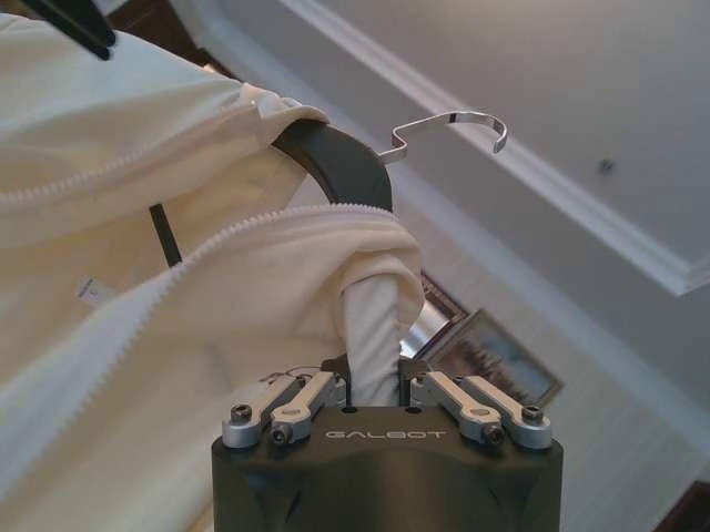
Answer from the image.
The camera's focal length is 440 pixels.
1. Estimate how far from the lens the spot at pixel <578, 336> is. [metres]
2.61
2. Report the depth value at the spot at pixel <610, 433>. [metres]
2.40
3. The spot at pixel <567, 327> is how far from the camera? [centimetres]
264
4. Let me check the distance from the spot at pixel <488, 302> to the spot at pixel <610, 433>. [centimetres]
98
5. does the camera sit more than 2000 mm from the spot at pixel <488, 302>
yep
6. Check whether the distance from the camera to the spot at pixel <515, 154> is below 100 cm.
nope
